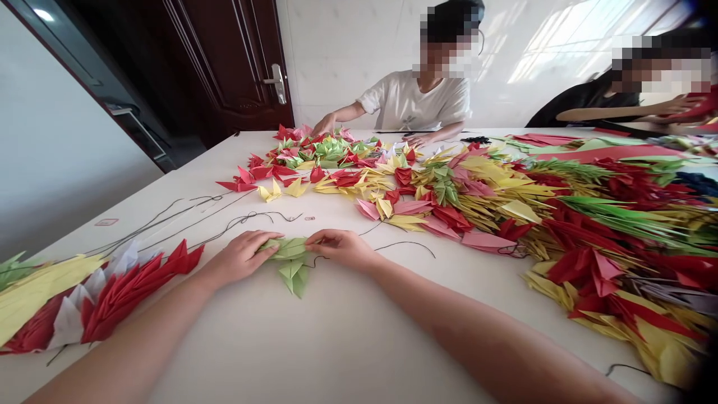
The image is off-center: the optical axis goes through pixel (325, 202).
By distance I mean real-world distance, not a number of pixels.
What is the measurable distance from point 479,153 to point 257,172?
571 millimetres

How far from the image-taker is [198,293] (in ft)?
0.763

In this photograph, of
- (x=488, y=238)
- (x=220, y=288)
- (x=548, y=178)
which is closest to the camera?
(x=220, y=288)

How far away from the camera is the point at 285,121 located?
1.692 m

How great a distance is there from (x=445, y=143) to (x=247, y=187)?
86.1 centimetres

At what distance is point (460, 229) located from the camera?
0.339 meters

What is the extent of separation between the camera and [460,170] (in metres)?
0.415

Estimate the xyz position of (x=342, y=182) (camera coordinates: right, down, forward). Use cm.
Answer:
(4.7, -7.5, 49.3)

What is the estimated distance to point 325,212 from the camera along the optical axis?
406 mm

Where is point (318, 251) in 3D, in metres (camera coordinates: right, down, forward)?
(-0.010, 0.097, 0.266)

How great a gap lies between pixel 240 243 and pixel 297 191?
220mm

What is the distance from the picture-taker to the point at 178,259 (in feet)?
0.940

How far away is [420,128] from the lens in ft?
3.208

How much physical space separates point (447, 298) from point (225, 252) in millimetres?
293

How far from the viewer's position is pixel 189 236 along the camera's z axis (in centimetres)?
35.0

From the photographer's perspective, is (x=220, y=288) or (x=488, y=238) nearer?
(x=220, y=288)

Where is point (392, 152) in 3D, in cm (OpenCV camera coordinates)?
(22.4, -22.4, 59.6)

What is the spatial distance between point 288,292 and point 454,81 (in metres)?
1.229

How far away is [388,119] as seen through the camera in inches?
37.72

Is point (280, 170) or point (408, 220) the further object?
point (280, 170)

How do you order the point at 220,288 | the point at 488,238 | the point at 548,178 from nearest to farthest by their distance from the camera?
the point at 220,288
the point at 488,238
the point at 548,178

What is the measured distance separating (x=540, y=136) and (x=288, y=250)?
4.226ft
